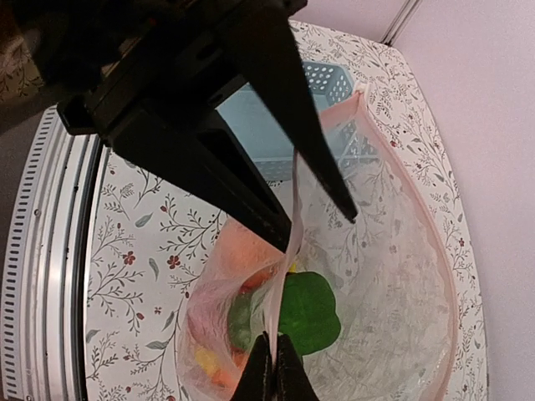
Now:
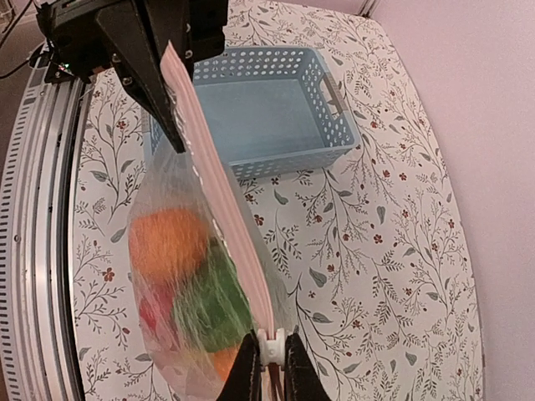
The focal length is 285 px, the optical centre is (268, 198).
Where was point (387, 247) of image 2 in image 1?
[401, 258]
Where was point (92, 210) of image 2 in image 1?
[119, 193]
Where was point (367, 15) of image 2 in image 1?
[389, 43]
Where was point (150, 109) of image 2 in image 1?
moved
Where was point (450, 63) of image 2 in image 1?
[466, 90]
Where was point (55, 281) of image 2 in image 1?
[71, 259]
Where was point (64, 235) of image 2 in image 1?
[88, 214]
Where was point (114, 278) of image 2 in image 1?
[134, 262]
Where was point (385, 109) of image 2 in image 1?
[404, 131]
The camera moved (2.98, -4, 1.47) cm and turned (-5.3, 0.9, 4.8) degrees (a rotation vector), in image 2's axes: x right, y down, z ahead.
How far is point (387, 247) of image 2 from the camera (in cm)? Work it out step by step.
In image 1: (401, 258)
Lens distortion: too large to triangulate
Depth by eye ≈ 44.1 cm
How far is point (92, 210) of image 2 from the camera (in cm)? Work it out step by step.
In image 1: (119, 193)
Lens distortion: too large to triangulate
Depth by eye ≈ 36.0 cm
